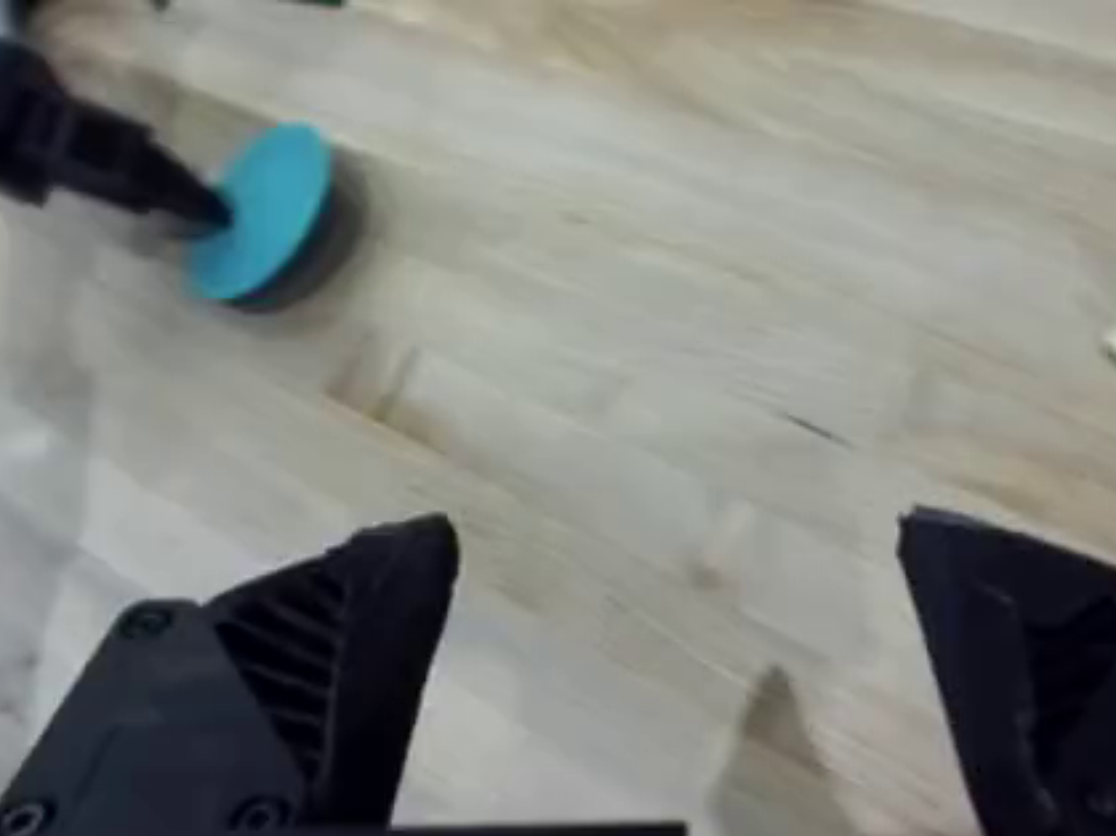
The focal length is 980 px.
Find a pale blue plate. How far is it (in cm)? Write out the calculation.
Position in the image: (273, 187)
Endpoints: (219, 299), (306, 125)
Size in pixels = √((306 - 219)² + (299 - 125)²) = 195 px
Real size ≈ 11.1 cm
Distance from the camera = focal length × real size / size in pixels = 980 × 11.1 / 195 = 55.8 cm
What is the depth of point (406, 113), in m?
0.578
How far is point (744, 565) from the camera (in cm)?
43.8
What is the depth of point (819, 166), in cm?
49.3
